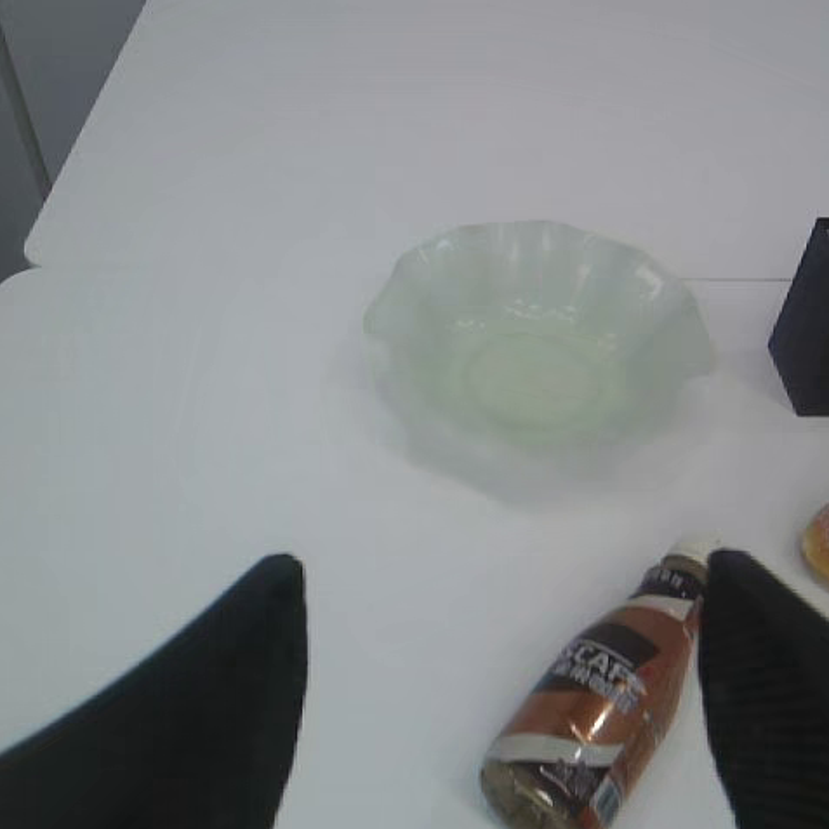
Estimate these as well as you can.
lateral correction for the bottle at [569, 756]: Right.
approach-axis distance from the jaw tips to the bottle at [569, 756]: 16.8 cm.
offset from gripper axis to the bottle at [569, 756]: Right 2.9 cm, down 18.8 cm.
